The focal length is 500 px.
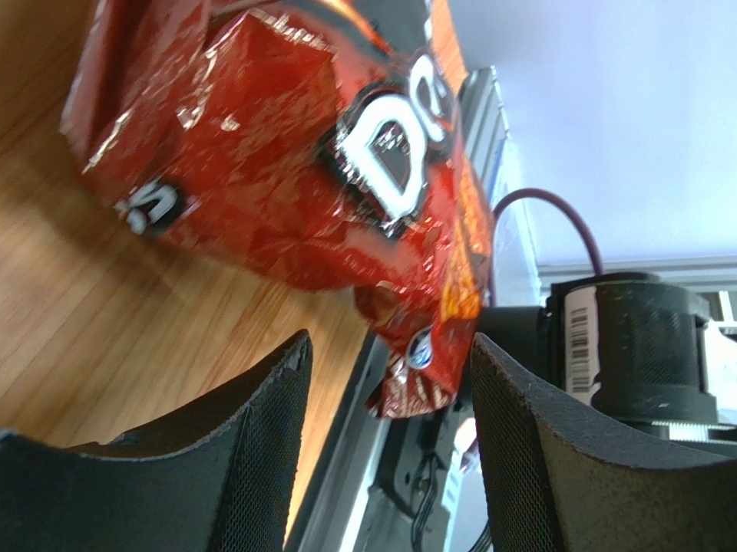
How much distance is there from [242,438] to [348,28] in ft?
0.283

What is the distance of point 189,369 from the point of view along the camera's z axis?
0.484 ft

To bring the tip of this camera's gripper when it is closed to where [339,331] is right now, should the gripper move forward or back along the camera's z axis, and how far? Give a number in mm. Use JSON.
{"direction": "forward", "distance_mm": 72}

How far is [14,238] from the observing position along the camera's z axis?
0.108 m

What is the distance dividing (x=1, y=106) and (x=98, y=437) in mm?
77

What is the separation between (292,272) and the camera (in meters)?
0.123

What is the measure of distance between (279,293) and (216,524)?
0.391 ft

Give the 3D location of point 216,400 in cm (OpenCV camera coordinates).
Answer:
(-2.9, 2.3, 9.5)

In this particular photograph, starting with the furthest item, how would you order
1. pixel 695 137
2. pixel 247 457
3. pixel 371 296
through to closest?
pixel 695 137 > pixel 371 296 > pixel 247 457

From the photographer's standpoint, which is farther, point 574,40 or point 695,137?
point 695,137

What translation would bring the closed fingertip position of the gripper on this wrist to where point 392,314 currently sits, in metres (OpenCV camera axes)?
(0.000, -0.009, -0.006)

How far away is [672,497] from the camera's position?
1.74 inches

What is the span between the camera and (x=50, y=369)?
0.372 feet

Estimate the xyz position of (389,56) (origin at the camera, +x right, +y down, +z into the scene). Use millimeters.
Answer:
(5, -52, 119)

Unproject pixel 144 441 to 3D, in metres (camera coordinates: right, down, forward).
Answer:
(-0.032, 0.023, 0.071)

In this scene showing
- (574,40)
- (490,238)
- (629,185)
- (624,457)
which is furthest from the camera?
(629,185)

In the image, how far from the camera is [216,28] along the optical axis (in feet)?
0.309

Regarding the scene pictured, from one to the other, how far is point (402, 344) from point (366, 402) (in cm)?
9.2

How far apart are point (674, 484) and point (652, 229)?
0.610 metres

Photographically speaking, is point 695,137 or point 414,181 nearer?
point 414,181

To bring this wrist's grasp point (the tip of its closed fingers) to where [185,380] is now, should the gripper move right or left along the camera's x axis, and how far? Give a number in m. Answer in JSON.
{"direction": "left", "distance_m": 0.059}

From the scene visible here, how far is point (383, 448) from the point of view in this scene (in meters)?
0.244

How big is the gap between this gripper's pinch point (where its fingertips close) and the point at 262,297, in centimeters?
5.3

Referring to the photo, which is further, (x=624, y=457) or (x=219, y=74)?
(x=219, y=74)

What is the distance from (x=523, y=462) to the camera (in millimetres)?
87

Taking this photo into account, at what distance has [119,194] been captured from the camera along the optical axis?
107 millimetres

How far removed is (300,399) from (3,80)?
0.096m
